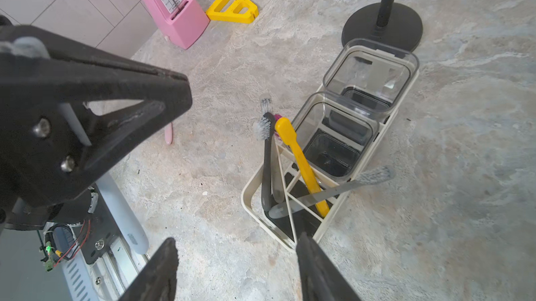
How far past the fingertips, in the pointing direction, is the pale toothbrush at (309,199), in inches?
Approximately 4.6 inches.
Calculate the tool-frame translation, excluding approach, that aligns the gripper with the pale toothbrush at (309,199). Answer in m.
Shift 0.074 metres right and 0.092 metres down.
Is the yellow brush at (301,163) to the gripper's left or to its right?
I'm going with right.
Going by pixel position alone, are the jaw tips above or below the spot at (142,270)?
The jaw tips appear above the spot at (142,270) in the image.
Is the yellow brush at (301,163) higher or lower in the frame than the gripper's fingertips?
In the frame, the yellow brush at (301,163) appears higher than the gripper's fingertips.
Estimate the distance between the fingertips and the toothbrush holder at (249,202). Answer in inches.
Roughly 6.0 inches.
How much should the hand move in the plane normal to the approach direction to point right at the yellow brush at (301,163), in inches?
Shift 2.3 inches right and 1.7 inches down.
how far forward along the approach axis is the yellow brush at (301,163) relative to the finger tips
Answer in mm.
109 millimetres along the approach axis.
